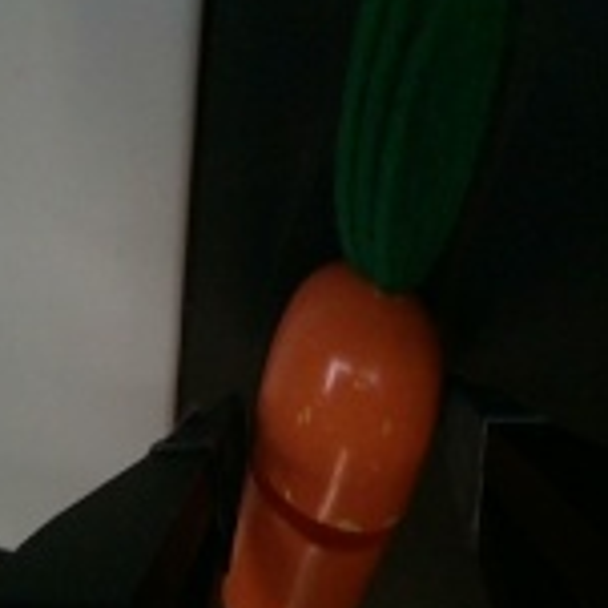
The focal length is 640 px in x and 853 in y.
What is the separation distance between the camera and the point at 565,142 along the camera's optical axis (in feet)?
0.371

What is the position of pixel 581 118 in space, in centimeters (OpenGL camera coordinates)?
(4.9, 2.4, -11.1)

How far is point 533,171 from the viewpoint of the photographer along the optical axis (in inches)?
4.56

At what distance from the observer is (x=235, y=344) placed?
0.136m

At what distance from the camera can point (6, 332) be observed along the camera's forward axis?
0.468 feet

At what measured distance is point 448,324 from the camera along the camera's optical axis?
5.10 inches

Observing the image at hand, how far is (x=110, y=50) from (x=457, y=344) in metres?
0.080

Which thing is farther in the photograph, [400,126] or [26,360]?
[26,360]

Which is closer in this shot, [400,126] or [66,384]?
[400,126]

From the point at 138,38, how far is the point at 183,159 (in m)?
0.018

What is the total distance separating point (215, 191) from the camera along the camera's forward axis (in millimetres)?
123

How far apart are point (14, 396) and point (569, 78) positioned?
0.130 meters

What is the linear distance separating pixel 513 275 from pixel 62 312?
0.312ft

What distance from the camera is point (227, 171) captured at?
0.399 ft

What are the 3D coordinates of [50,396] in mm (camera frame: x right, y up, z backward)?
(-59, -16, -148)

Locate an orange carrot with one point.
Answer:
(336,432)

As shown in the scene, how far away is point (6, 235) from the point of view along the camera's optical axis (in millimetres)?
133
